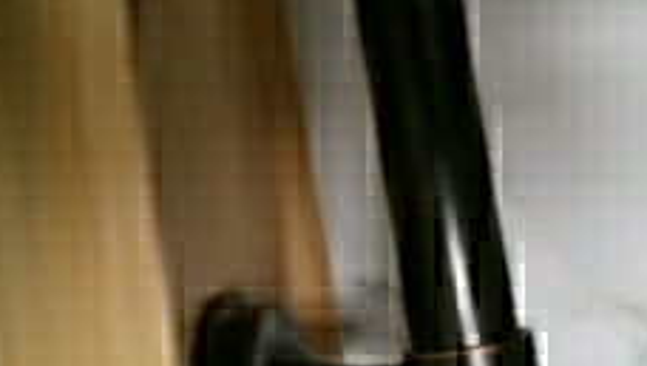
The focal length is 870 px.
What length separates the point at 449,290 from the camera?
0.161 metres

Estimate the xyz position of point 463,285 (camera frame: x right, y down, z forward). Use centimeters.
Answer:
(2.6, 1.9, 16.1)

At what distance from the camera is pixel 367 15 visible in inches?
6.62

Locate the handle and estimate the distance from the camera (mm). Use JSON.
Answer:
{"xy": [435, 160], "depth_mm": 163}

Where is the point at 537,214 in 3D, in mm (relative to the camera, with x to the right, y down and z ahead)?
(61, 9, 247)

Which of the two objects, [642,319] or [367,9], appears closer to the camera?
[367,9]

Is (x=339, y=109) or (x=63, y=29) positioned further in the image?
(x=339, y=109)

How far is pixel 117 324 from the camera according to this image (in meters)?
0.133

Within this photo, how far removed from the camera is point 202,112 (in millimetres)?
182

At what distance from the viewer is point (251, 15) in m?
0.227

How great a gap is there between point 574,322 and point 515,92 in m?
0.067

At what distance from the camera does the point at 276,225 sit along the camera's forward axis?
224mm

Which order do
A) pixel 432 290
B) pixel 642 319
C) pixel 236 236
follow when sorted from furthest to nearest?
pixel 642 319 → pixel 236 236 → pixel 432 290

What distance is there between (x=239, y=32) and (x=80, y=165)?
0.090m

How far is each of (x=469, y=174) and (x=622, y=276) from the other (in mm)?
101

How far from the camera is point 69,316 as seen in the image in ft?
0.440

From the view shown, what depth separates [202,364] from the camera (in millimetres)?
160

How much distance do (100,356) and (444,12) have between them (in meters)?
0.086
